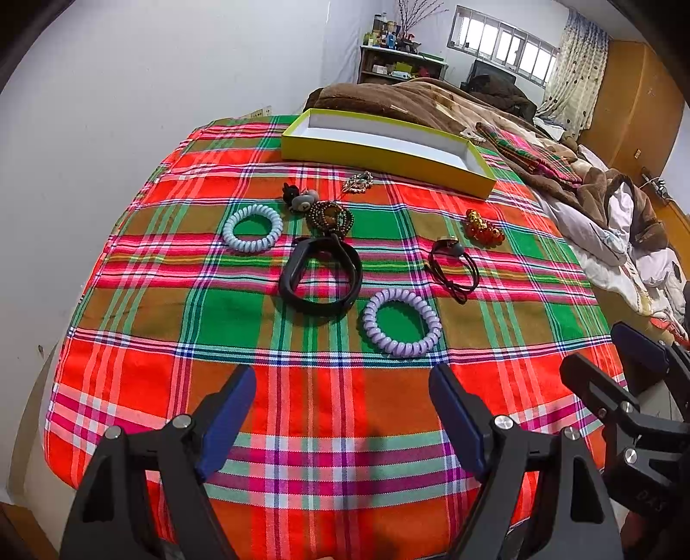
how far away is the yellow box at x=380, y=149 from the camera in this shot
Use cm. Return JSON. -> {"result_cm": 27.1}
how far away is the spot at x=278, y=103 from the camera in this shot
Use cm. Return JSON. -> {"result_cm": 111.8}
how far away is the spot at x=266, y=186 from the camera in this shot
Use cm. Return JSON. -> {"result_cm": 26.0}
